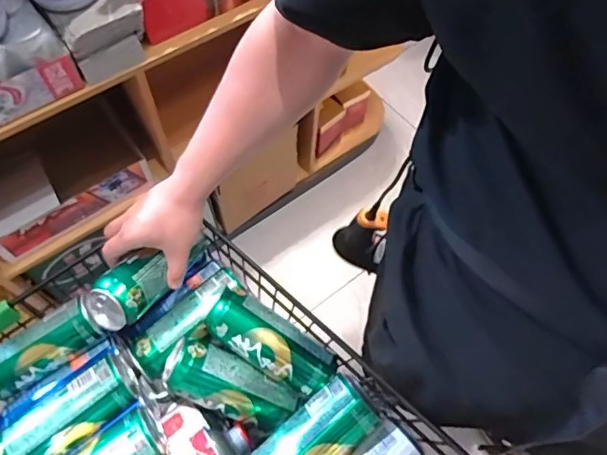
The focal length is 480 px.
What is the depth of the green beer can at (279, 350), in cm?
57.7
